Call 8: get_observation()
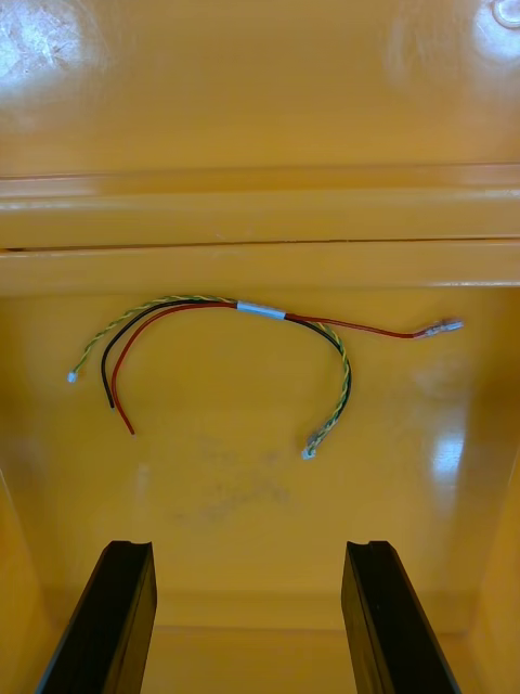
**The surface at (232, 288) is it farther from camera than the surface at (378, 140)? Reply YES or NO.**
NO

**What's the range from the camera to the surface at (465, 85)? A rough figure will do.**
0.17 meters

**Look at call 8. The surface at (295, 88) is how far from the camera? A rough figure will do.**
0.17 meters

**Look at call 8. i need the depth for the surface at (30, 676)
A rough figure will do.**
0.28 meters

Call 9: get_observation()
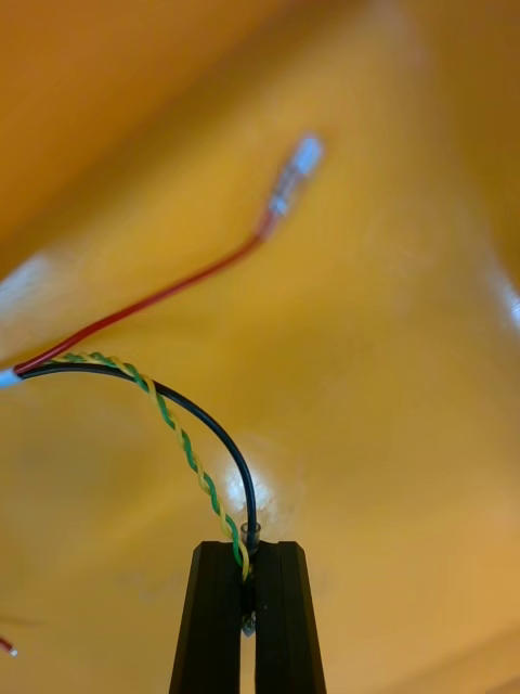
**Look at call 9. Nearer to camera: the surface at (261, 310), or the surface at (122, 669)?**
The surface at (261, 310)

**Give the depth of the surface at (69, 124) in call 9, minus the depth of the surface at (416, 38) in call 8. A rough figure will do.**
-0.07 meters

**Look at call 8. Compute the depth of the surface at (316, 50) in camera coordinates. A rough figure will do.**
0.16 meters

